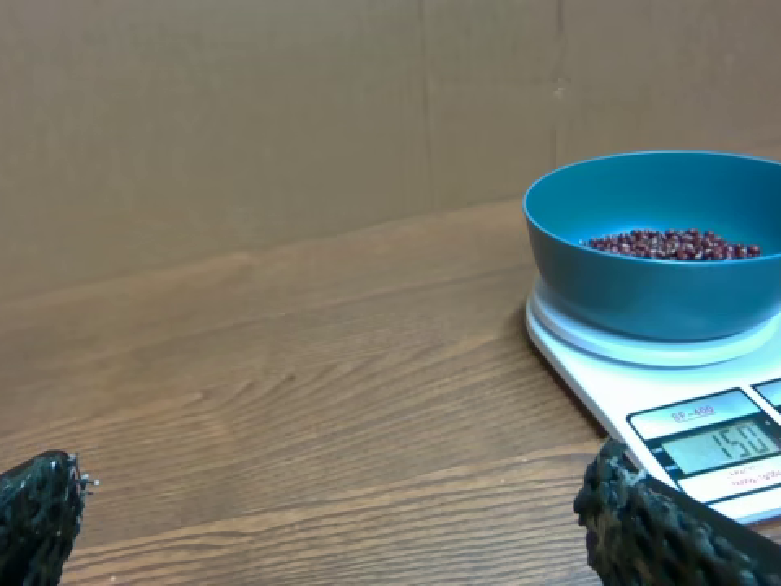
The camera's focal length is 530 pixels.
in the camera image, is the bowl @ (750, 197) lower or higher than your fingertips Higher
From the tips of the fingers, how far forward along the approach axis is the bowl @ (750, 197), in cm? 26.9cm
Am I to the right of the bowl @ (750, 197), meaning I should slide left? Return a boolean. False
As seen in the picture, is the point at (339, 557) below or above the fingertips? Below
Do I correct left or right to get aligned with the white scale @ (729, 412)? Right
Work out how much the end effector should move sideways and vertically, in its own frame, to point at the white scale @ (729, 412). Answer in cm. 20.6cm right; 10.5cm down
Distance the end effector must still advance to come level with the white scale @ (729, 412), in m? 0.150m
